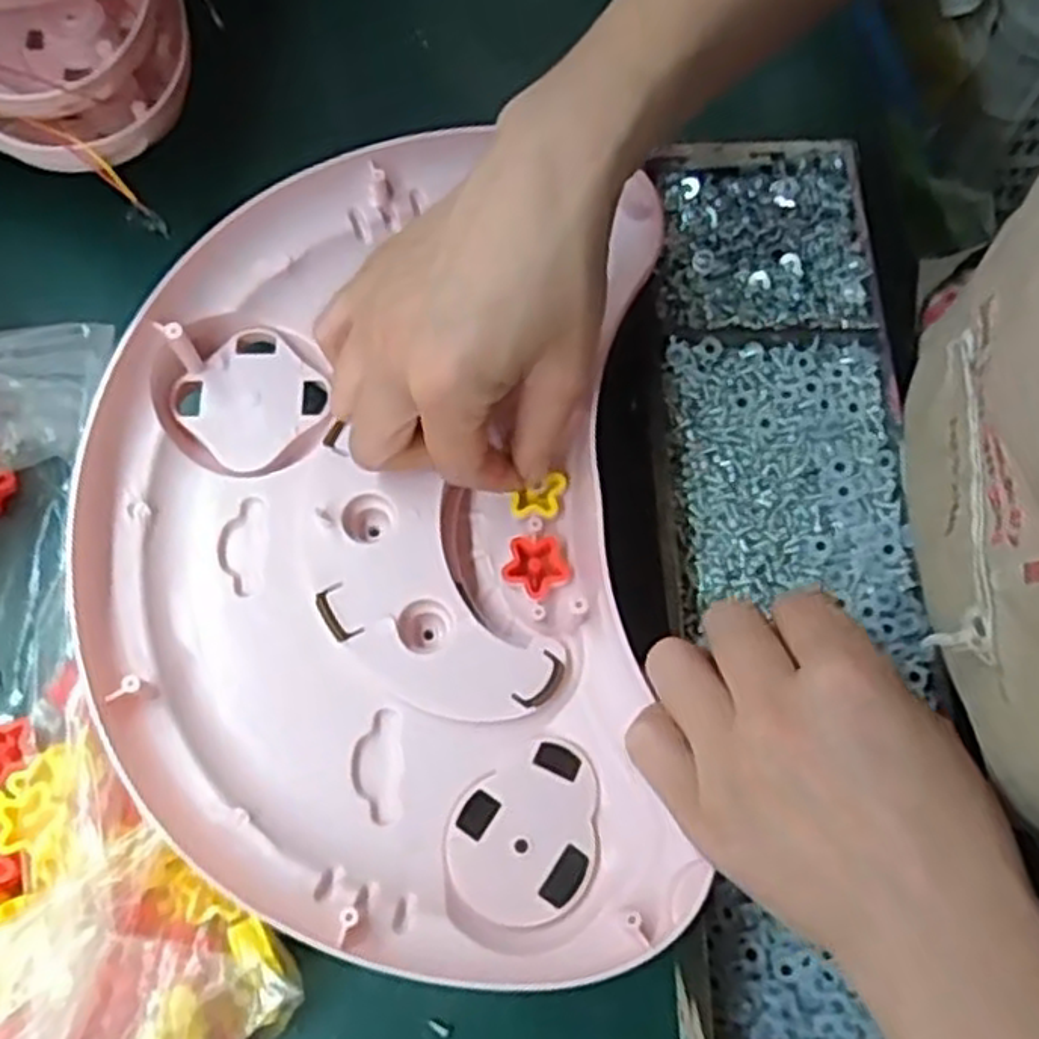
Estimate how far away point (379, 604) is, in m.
0.356
